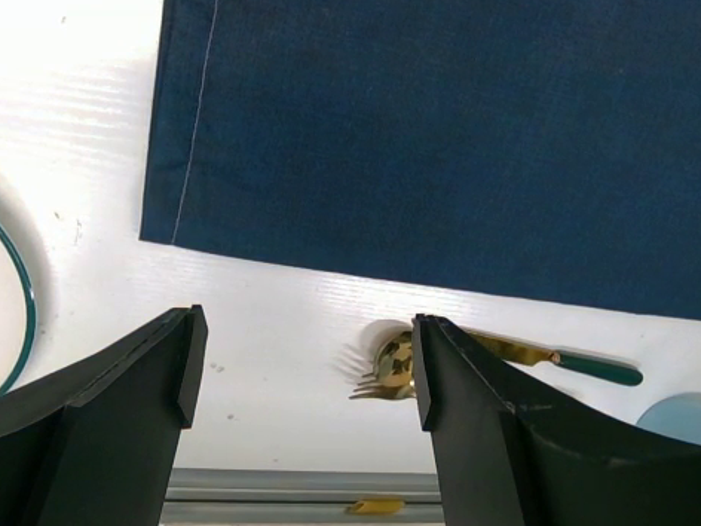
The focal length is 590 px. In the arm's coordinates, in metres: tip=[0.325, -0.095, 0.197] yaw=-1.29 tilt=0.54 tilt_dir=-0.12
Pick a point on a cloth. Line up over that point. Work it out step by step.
Cloth: pixel (525, 97)
Spot straight below the gripper: (241, 162)
Gap right in the image ~ 0.162 m
Gap up in the image ~ 0.031 m
Image right, in the arm's axes = (cos(yaw), sin(yaw)) = (cos(-1.29), sin(-1.29)) = (0.277, -0.961)
Image up, in the arm's axes = (-sin(yaw), cos(yaw)) = (0.961, 0.277)
Move = gap right * image right + gap up * image up = 0.162 * (0.277, -0.961) + 0.031 * (0.961, 0.277) = (0.075, -0.147) m
Target = tip + move = (0.325, -0.095) + (0.075, -0.147) = (0.400, -0.242) m
Distance to move = sqrt(0.075**2 + (-0.147)**2) = 0.165 m
Already lined up (within 0.02 m)? 0.165 >= 0.02, so no
